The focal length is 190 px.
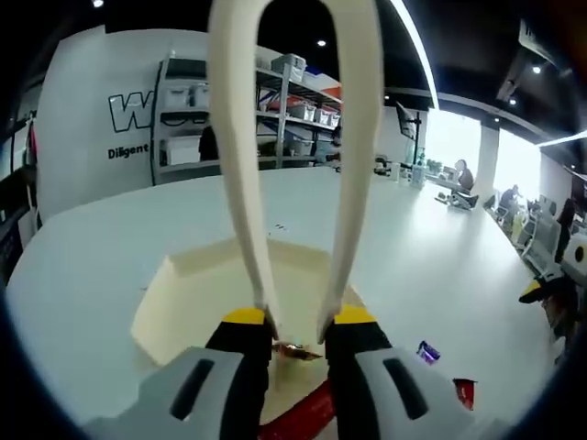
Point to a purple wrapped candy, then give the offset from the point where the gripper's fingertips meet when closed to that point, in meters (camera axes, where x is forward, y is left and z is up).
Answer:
(427, 351), offset (-0.009, -0.121, -0.069)

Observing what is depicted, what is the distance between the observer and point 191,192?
543mm

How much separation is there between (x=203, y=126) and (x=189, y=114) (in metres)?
0.477

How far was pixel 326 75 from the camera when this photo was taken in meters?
3.031

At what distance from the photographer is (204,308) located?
0.519 feet

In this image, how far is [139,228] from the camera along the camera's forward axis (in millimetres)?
295

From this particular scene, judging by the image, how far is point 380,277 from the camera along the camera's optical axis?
240 millimetres

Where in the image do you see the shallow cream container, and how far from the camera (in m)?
[183, 293], 0.167 m

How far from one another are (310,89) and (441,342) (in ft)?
9.555

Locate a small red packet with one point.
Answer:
(464, 392)

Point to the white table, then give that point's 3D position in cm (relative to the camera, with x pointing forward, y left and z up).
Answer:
(440, 257), at (28.8, -27.1, -6.9)

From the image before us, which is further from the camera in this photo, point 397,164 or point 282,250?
point 397,164

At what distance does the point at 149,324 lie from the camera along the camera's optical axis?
4.00 inches

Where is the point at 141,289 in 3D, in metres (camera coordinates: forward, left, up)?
(0.165, 0.186, -0.082)

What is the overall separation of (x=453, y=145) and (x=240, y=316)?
5229mm

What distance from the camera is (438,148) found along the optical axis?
3.543 m

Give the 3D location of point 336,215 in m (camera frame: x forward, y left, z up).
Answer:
(0.442, -0.090, 0.011)

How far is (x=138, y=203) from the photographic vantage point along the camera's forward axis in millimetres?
418

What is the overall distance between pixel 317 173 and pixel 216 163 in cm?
128.6

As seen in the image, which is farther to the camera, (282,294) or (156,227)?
(156,227)

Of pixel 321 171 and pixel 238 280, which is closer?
pixel 238 280
